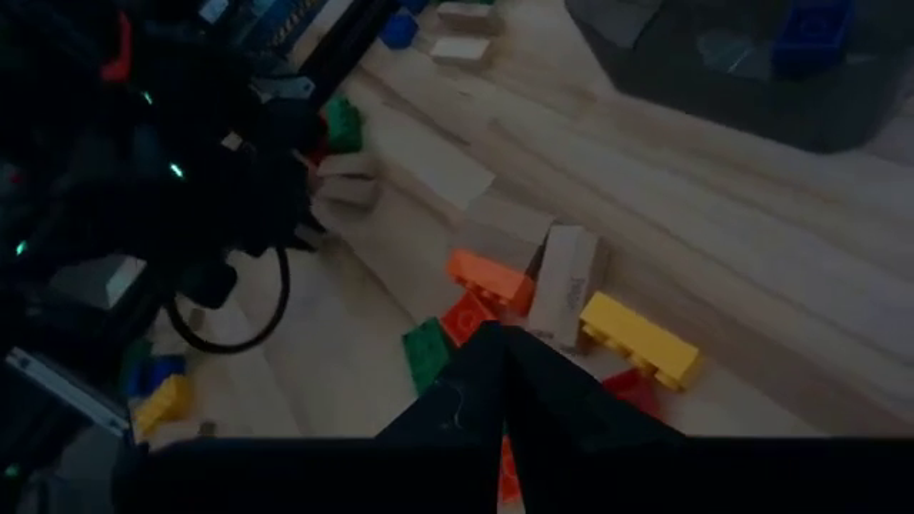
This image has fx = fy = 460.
In the wrist camera view, aligning the jaws with the yellow brick seen at [651, 343] takes a move of 9.1 cm to the right and 7.3 cm down.
Right now, the orange brick seen at [503, 286] is 20.2 cm from the gripper tips.
Measured from the camera, the tan wooden block seen at [573, 269] is 29.9 cm away.
Aligning the TCP with the tan wooden block seen at [573, 269] requires a shift to the right.
The fingertips would come level with the yellow brick seen at [651, 343] after a forward move of 12.1 cm.
